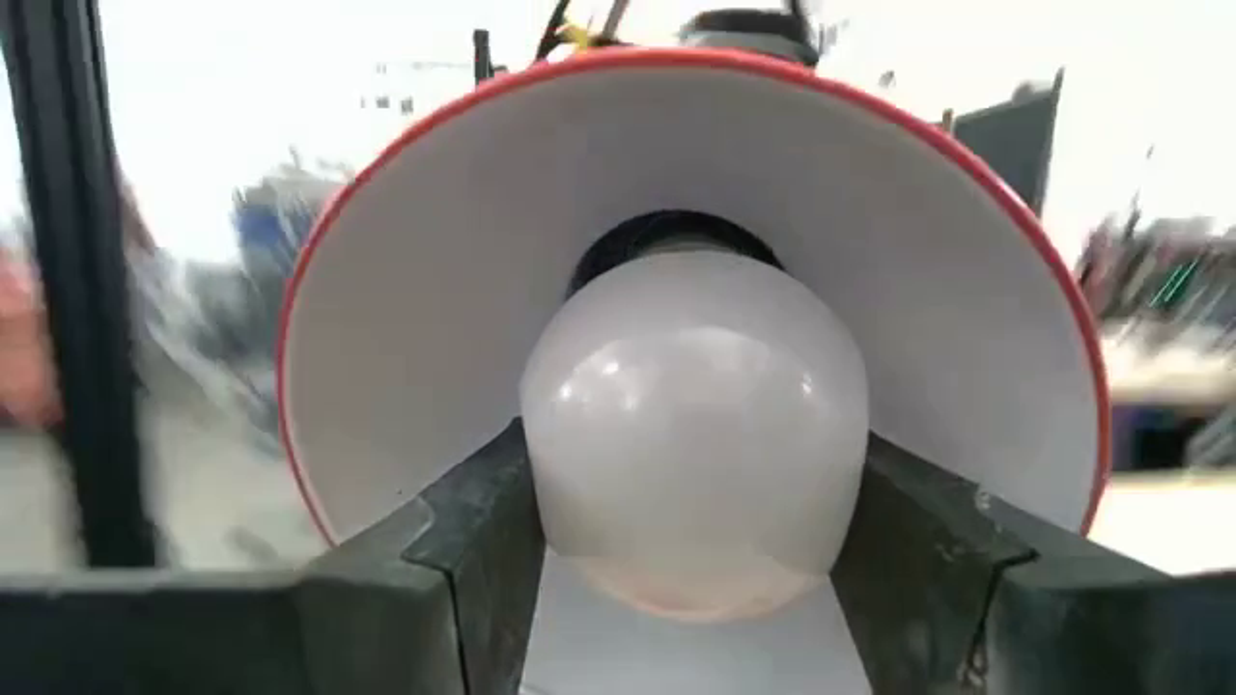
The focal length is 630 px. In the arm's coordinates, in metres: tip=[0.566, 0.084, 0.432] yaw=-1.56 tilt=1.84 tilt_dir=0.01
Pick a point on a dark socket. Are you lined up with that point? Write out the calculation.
Dark socket: pixel (674, 232)
Spot straight below the gripper: (677, 453)
Offset right in the image ≈ -0.001 m
Offset up in the image ≈ 0.006 m
Image right, in the arm's axes = (cos(yaw), sin(yaw)) = (cos(-1.56), sin(-1.56)) = (0.011, -1.000)
Image up, in the arm's axes = (-sin(yaw), cos(yaw)) = (1.000, 0.011)
Move = offset right × image right + offset up × image up = -0.001 × (0.011, -1.000) + 0.006 × (1.000, 0.011) = (0.006, 0.001) m
Target = tip + move = (0.566, 0.084) + (0.006, 0.001) = (0.572, 0.085) m
Length of the move = √(0.006² + 0.001²) = 0.006 m
Lined up (within 0.02 m)? 0.006 < 0.02, so yes
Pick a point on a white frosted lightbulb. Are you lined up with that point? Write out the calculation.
White frosted lightbulb: pixel (696, 429)
Spot straight below the gripper: (677, 453)
Offset right in the image ≈ -0.001 m
Offset up in the image ≈ -0.028 m (as if seen from straight overhead; perspective puts the point's pixel above the landing spot)
Image right, in the arm's axes = (cos(yaw), sin(yaw)) = (cos(-1.56), sin(-1.56)) = (0.011, -1.000)
Image up, in the arm's axes = (-sin(yaw), cos(yaw)) = (1.000, 0.011)
Move = offset right × image right + offset up × image up = -0.001 × (0.011, -1.000) + (-0.028) × (1.000, 0.011) = (-0.028, 0.001) m
Target = tip + move = (0.566, 0.084) + (-0.028, 0.001) = (0.538, 0.085) m
Length of the move = √((-0.028)² + 0.001²) = 0.028 m
Lined up (within 0.02 m)? 0.028 ≥ 0.02, so no
